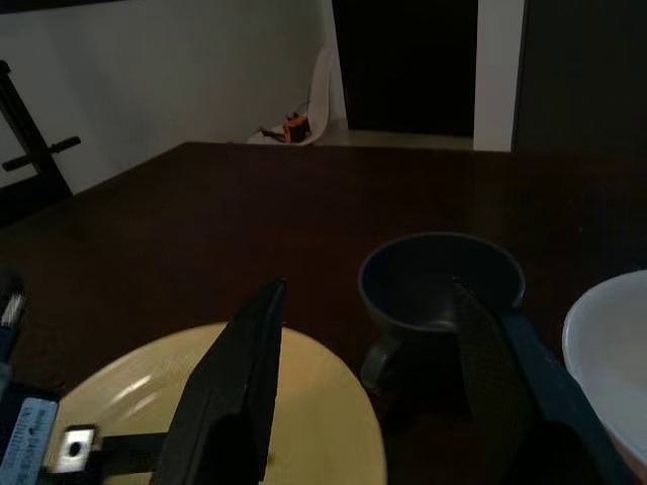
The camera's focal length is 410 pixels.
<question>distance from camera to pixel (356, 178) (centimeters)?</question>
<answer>50.0 centimeters</answer>
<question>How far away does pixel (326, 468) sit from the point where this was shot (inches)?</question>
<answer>7.7 inches</answer>
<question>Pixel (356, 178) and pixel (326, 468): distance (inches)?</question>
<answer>14.1 inches</answer>
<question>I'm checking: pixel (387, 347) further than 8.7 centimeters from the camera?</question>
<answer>yes</answer>
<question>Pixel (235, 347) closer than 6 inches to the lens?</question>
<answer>yes</answer>
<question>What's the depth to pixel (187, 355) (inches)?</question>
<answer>10.7 inches</answer>
